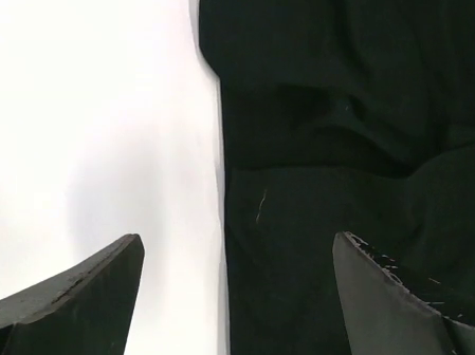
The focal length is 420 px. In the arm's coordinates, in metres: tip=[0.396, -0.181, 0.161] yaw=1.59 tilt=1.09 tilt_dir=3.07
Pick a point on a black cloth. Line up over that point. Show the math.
Black cloth: at (367, 59)
Going straight down, the gripper lands at: (200, 256)
Gap right in the picture ≈ 0.123 m
Gap up in the picture ≈ 0.147 m
Picture right, in the arm's axes = (cos(yaw), sin(yaw)) = (cos(1.59), sin(1.59)) = (-0.019, 1.000)
Picture up, in the arm's axes = (-sin(yaw), cos(yaw)) = (-1.000, -0.019)
Move = gap right × picture right + gap up × picture up = 0.123 × (-0.019, 1.000) + 0.147 × (-1.000, -0.019) = (-0.149, 0.120) m
Target = tip + move = (0.396, -0.181) + (-0.149, 0.120) = (0.247, -0.061) m
Length of the move = √((-0.149)² + 0.120²) = 0.191 m
Lined up to begin with (within 0.02 m)? 0.191 ≥ 0.02, so no
